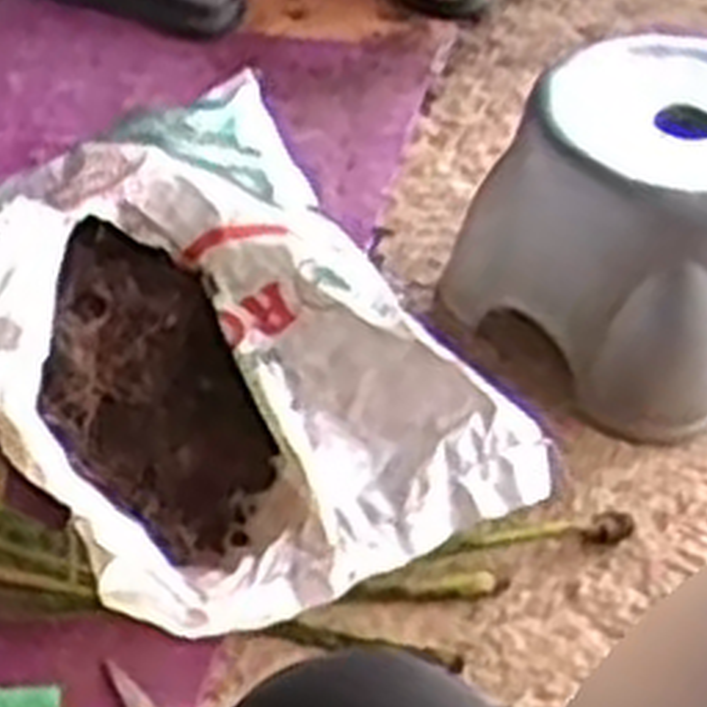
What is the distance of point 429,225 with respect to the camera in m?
1.24

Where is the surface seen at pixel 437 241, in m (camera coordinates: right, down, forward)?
(0.064, -0.085, 1.237)

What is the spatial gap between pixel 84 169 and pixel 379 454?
287mm

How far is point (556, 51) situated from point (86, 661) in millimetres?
781

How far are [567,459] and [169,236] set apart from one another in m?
0.30

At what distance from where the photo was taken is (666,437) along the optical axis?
1.10 metres

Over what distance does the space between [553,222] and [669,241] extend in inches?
3.19

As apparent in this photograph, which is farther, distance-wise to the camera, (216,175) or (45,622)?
(216,175)

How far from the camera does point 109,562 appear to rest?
886 millimetres

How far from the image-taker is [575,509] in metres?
1.07

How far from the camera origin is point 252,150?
1.19m

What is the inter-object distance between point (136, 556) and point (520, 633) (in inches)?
9.74

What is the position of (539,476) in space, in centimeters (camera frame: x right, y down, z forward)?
(11.5, 7.6, 99.9)

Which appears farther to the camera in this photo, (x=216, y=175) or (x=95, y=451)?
(x=216, y=175)

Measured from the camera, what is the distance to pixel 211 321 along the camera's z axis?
1.04 meters

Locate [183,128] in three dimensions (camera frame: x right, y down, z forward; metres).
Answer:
(-0.123, -0.162, 1.158)

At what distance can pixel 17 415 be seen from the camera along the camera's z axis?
2.812 feet

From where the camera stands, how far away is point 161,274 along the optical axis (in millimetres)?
1060

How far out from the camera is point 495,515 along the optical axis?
99.9cm

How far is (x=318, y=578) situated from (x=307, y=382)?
0.13m
